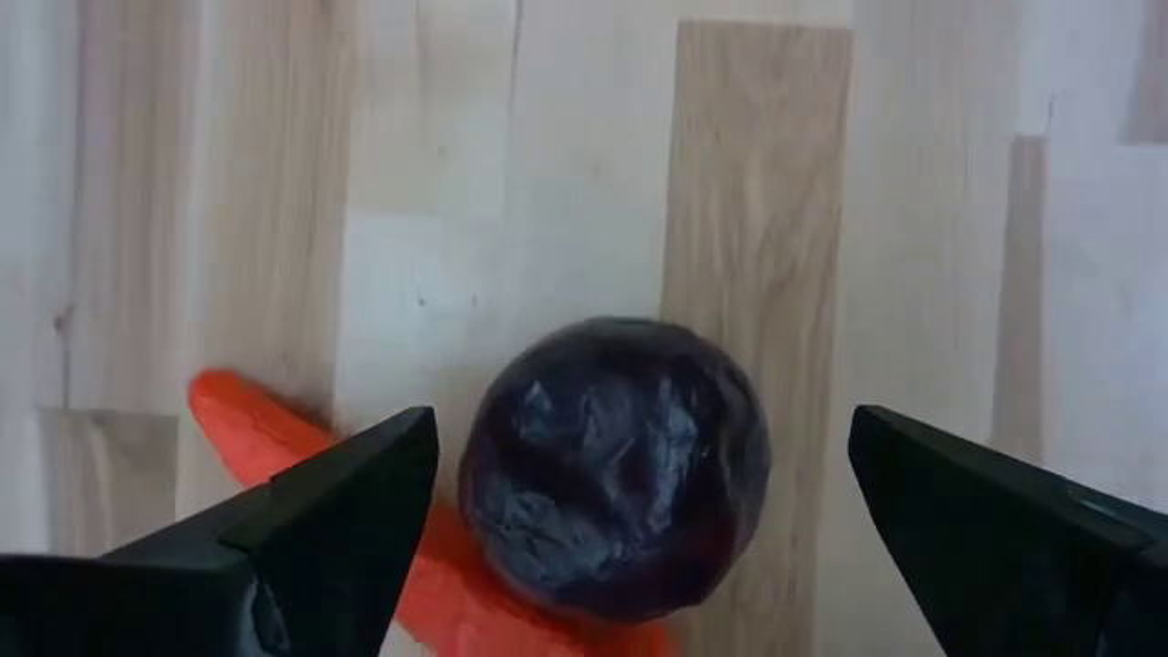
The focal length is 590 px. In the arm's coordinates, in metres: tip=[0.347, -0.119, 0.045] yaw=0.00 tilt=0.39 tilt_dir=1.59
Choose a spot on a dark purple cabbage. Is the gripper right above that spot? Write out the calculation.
Dark purple cabbage: at (614, 468)
Where the gripper would land: (641, 433)
Error right in the image ≈ -0.006 m
Error up in the image ≈ -0.007 m
Image right, in the arm's axes = (cos(yaw), sin(yaw)) = (cos(0.00), sin(0.00)) = (1.000, 0.000)
Image up, in the arm's axes = (-sin(yaw), cos(yaw)) = (0.000, 1.000)
Move = error right × image right + error up × image up = -0.006 × (1.000, 0.000) + (-0.007) × (0.000, 1.000) = (-0.006, -0.007) m
Goal = tip + move = (0.347, -0.119) + (-0.006, -0.007) = (0.341, -0.126) m
Length of the move = √((-0.006)² + (-0.007)²) = 0.009 m
Lined up (within 0.02 m)? 0.009 < 0.02, so yes
